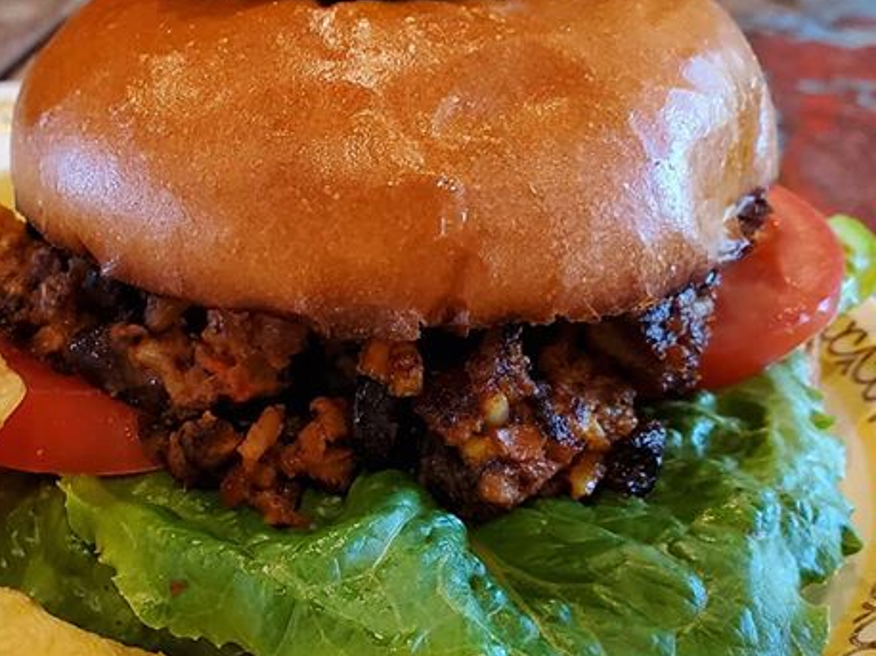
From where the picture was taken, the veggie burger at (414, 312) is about 11.1 inches away.
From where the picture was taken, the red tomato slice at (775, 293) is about 12.8 inches away.
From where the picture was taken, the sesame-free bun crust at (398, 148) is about 10.9 inches away.
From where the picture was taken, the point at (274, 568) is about 11.1 inches away.
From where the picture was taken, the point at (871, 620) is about 11.6 inches away.
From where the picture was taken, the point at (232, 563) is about 11.2 inches away.
